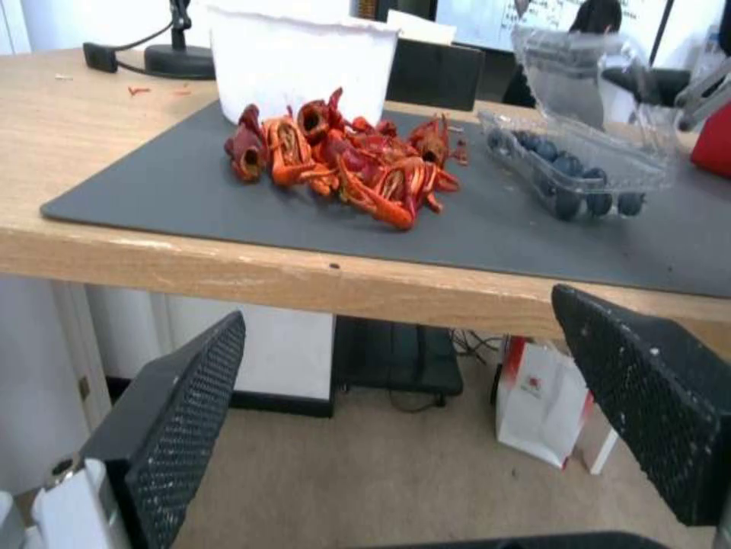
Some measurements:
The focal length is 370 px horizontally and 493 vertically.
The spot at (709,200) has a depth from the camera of 401 mm.
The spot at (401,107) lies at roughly 634 mm from the camera.
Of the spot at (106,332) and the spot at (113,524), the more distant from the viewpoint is the spot at (106,332).
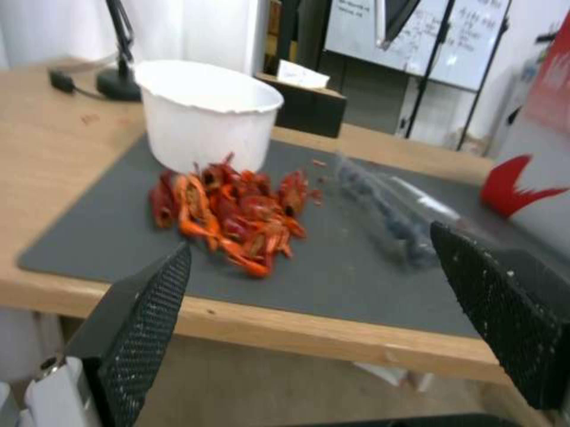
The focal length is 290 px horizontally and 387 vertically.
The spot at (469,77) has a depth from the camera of 2467 mm.
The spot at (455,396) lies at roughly 1233 mm from the camera.
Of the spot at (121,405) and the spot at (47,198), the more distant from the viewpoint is the spot at (47,198).
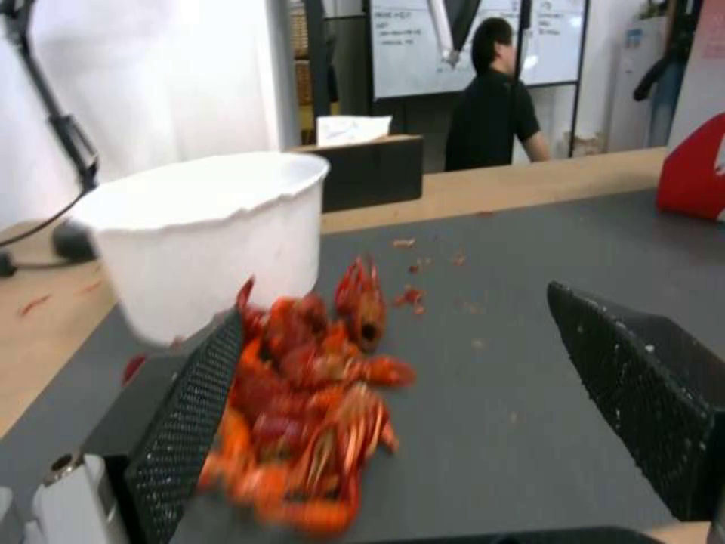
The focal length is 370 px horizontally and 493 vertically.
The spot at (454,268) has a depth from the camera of 400 mm.
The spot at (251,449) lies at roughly 206 mm from the camera.
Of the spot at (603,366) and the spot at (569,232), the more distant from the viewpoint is the spot at (569,232).
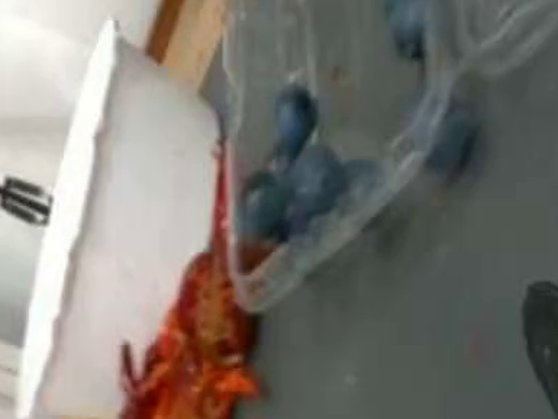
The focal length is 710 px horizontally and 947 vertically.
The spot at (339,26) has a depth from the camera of 350 mm.
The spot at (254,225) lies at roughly 263 mm from the camera.
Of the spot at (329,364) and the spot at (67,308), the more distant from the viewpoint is the spot at (67,308).
